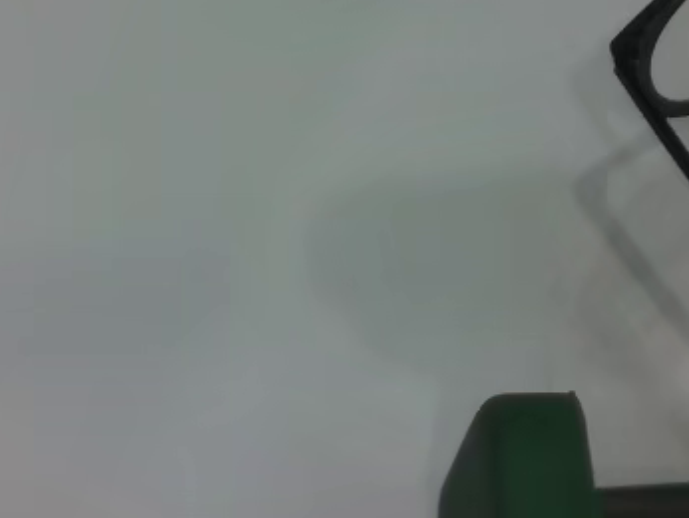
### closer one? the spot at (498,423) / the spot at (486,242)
The spot at (498,423).

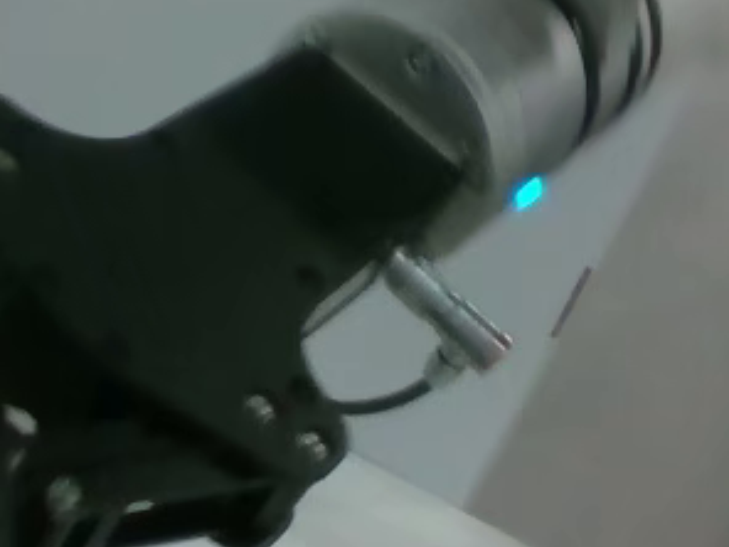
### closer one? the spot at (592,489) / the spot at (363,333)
The spot at (363,333).

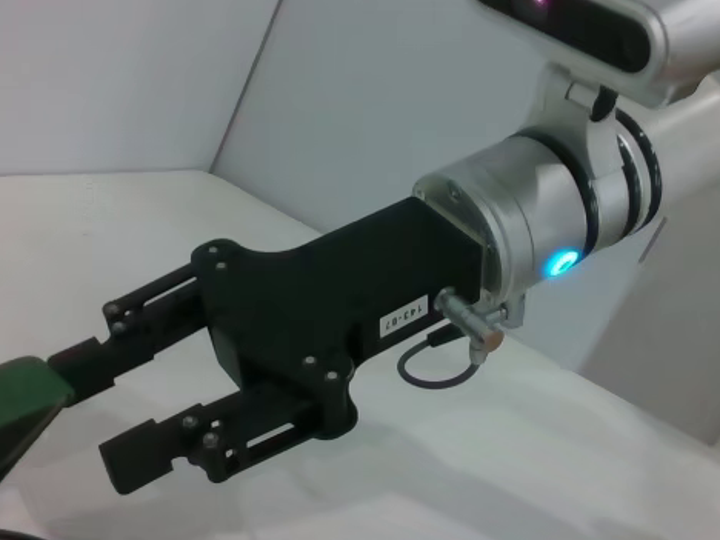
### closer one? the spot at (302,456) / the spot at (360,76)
The spot at (302,456).

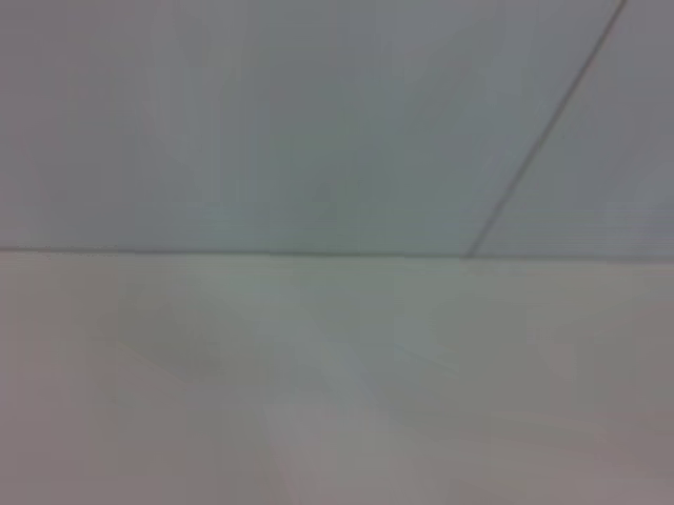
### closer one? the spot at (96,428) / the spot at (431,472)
The spot at (96,428).

